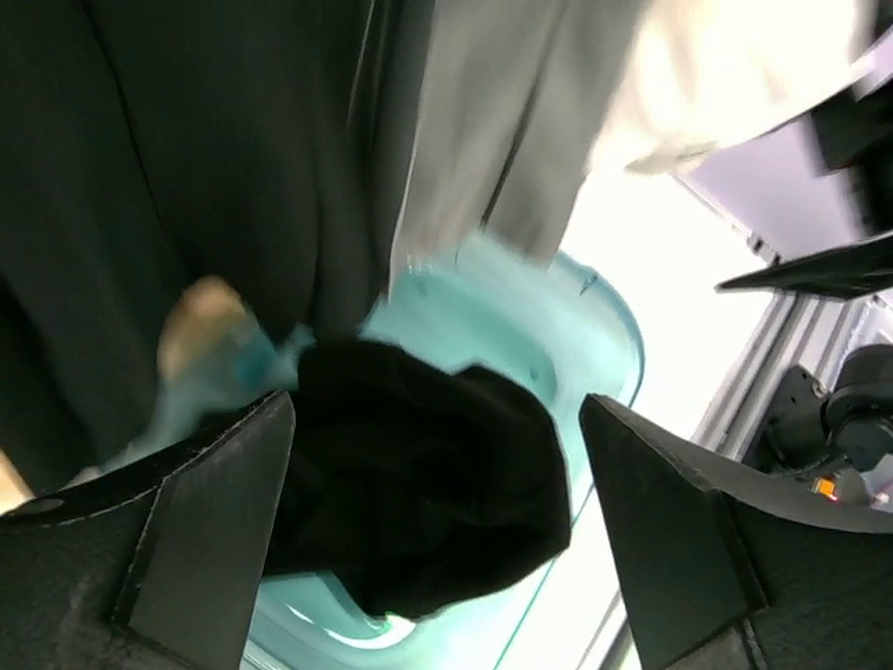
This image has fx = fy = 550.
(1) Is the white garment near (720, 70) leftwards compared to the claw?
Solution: No.
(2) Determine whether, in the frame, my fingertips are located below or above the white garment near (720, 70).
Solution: Below.
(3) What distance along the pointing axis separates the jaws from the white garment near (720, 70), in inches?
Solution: Around 6.2 in.
